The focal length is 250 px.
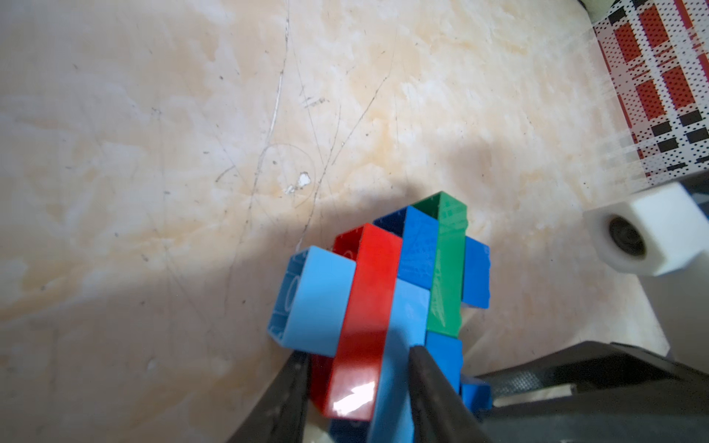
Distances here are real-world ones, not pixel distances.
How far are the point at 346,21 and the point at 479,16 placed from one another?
0.174 metres

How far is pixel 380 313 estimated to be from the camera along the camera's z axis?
0.094 metres

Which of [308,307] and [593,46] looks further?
[593,46]

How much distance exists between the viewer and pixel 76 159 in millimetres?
86

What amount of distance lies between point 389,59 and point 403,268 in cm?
14.2

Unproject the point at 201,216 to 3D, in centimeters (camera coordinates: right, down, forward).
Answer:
(-6.3, -0.1, 10.0)

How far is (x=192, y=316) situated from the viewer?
93 millimetres

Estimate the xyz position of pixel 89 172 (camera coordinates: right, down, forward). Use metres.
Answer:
(-0.094, -0.015, 0.087)

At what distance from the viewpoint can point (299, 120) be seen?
13.0cm

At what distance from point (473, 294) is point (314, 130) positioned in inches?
4.47

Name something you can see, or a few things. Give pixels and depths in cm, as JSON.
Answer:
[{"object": "red brick", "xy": [368, 292], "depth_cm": 9.3}]

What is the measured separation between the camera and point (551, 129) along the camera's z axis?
279 millimetres

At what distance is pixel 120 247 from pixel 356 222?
95 millimetres

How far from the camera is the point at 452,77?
0.675ft

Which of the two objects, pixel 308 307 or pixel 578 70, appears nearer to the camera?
pixel 308 307

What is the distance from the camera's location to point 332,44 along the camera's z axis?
0.497 feet

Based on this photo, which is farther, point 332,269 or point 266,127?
point 266,127

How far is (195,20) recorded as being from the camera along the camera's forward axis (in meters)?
0.115
